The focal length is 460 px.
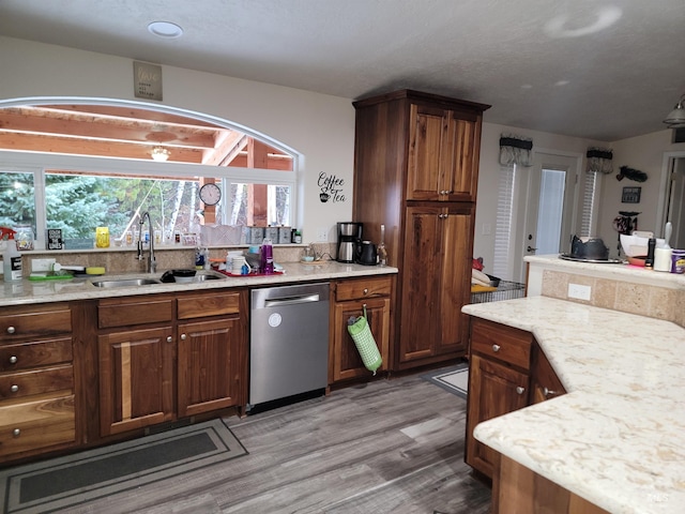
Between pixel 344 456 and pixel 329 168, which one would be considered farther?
pixel 329 168

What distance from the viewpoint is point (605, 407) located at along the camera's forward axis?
1174 mm

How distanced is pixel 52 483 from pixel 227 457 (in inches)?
32.9

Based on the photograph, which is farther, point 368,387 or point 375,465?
point 368,387

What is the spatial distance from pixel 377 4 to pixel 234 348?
2.16 meters

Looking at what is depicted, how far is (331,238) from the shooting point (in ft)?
13.1

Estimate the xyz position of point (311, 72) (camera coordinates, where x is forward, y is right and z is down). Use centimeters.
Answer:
(335, -22, -135)

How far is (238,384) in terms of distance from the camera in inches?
116

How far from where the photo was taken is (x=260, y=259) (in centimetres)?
321

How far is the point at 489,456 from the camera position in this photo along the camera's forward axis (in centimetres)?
221

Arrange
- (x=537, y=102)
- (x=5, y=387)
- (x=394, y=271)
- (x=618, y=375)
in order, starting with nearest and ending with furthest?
1. (x=618, y=375)
2. (x=5, y=387)
3. (x=394, y=271)
4. (x=537, y=102)

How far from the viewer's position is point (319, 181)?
152 inches

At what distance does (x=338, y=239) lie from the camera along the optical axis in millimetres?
3980

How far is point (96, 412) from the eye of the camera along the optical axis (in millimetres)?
2504

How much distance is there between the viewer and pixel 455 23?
2.70 m

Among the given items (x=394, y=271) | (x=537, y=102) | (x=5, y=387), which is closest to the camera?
(x=5, y=387)

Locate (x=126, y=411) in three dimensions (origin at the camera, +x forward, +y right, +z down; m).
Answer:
(2.59, -1.22, 0.87)

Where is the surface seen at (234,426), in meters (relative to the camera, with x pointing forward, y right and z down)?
(2.88, -0.68, 1.07)

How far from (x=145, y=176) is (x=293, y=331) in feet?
5.02

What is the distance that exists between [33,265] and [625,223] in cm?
640

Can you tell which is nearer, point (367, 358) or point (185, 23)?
point (185, 23)

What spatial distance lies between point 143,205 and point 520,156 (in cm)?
399

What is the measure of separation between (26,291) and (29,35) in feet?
4.87
